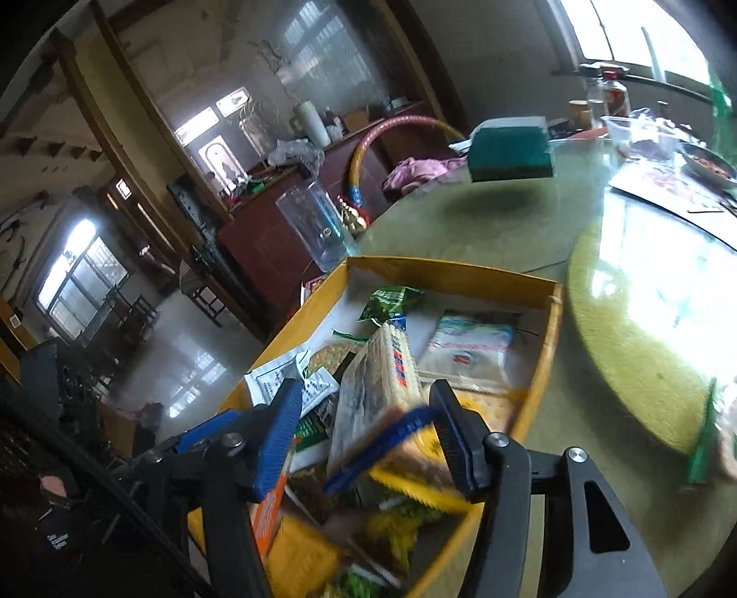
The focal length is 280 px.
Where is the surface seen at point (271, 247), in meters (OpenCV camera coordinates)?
(-0.401, -0.272, 1.149)

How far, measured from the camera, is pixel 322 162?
3.678ft

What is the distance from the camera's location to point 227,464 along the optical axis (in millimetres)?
61

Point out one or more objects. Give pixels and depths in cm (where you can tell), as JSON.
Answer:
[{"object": "white bag", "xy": [470, 349], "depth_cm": 19.2}, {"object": "yellow cardboard box", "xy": [452, 271], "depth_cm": 24.0}, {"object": "glass turntable", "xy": [645, 322]}, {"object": "clear glass tumbler", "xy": [313, 226]}, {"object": "teal tissue box", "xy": [511, 147], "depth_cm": 33.0}, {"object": "green packet", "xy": [391, 298], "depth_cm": 26.1}]

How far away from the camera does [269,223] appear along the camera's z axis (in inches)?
43.82

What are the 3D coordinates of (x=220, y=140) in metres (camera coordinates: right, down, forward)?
(-0.653, -0.774, 0.991)

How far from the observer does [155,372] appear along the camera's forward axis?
7.789ft

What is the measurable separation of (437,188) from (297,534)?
51.5 cm

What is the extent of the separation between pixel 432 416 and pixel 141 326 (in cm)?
461.8

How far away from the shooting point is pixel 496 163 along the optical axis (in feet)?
1.175

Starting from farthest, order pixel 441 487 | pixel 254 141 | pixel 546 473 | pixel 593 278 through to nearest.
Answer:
pixel 254 141, pixel 593 278, pixel 441 487, pixel 546 473

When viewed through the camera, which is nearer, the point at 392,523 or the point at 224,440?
the point at 224,440

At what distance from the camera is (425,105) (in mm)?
1248

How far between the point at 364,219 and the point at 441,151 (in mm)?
1215

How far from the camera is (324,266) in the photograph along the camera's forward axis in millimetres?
484

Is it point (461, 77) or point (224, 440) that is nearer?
point (224, 440)

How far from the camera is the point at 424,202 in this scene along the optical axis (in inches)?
17.57

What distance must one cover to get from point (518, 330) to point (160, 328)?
4.166 metres
